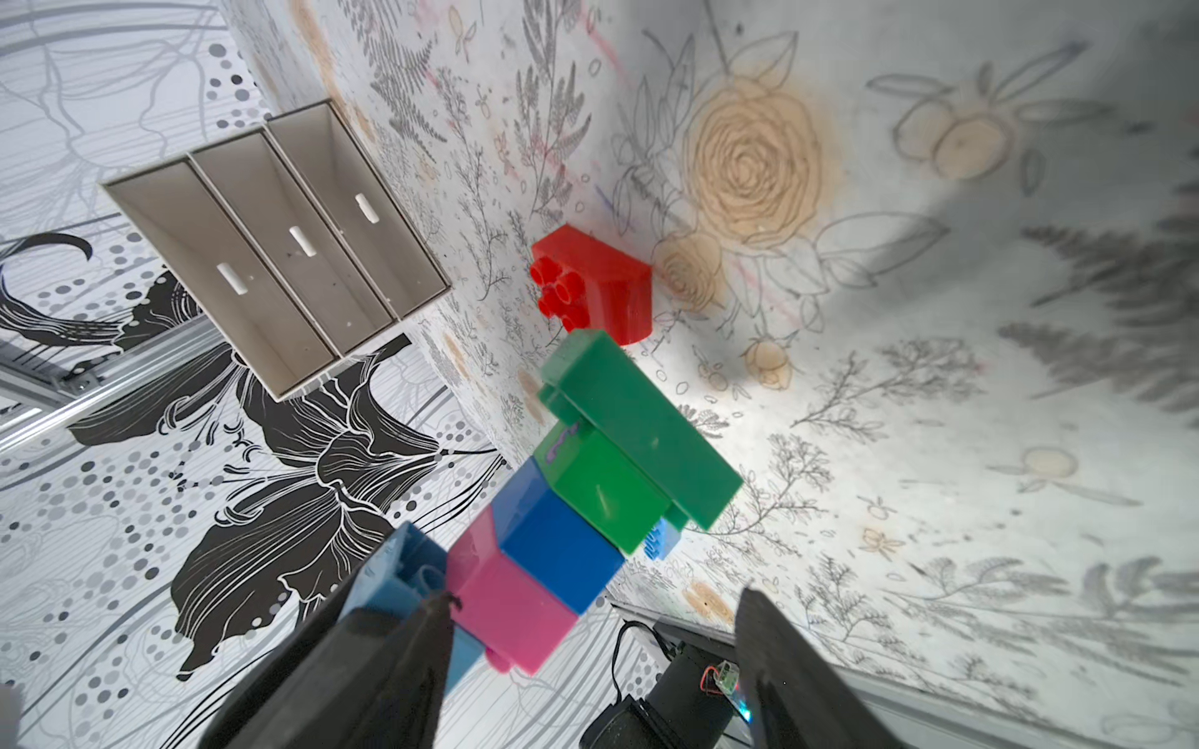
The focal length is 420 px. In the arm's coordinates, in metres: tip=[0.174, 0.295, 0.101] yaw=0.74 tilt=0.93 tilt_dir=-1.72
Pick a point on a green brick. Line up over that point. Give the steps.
Green brick: pixel (589, 472)
Spot straight below the gripper: (806, 377)
Error right in the image: about -0.025 m
Error up in the image: about 0.000 m
Image right, in the arm's axes = (cos(yaw), sin(yaw)) = (cos(0.74), sin(0.74)) = (0.738, 0.674)
Image up, in the arm's axes = (-sin(yaw), cos(yaw)) = (-0.674, 0.738)
Move = error right * image right + error up * image up = -0.025 * (0.738, 0.674) + 0.000 * (-0.674, 0.738) = (-0.018, -0.017) m
Target = tip + move = (0.174, 0.295) + (-0.018, -0.017) = (0.156, 0.278) m
Distance to move = sqrt((-0.018)^2 + (-0.017)^2) = 0.025 m
Lined up before the move (within 0.02 m)? 0.025 >= 0.02, so no
